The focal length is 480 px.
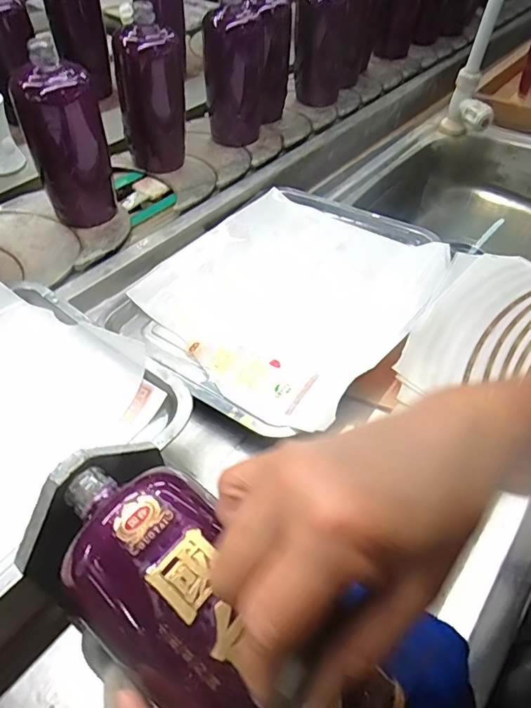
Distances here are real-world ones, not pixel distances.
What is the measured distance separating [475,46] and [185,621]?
3.082 feet

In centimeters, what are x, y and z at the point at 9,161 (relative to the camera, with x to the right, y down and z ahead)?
(-34.4, -25.8, 64.7)

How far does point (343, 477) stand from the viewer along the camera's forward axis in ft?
0.544

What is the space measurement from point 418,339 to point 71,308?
32.2cm

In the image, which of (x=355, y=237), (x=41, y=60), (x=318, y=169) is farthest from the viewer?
(x=318, y=169)

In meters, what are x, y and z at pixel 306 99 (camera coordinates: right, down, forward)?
(0.076, -0.470, 0.888)

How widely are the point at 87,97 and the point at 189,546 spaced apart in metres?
0.497

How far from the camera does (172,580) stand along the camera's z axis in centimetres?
20.8

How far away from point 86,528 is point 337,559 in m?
0.149

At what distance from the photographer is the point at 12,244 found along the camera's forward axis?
57.4 centimetres

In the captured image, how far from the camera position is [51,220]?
1.980ft

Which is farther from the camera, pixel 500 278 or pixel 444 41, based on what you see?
pixel 444 41

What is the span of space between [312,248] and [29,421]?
1.219 ft

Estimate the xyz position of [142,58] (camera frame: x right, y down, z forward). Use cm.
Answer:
(-15.0, -36.2, 59.0)

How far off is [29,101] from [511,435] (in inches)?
21.35

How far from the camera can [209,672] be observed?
19.7cm

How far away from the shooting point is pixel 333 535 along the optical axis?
152mm

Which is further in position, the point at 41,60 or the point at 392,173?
the point at 392,173

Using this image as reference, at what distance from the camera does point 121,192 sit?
67.7cm

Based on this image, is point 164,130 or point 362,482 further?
point 164,130

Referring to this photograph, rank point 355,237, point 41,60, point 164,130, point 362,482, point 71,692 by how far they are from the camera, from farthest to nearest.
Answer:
point 164,130 → point 355,237 → point 41,60 → point 71,692 → point 362,482

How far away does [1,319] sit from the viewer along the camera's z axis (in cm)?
44.8

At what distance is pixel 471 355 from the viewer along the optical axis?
0.464 m
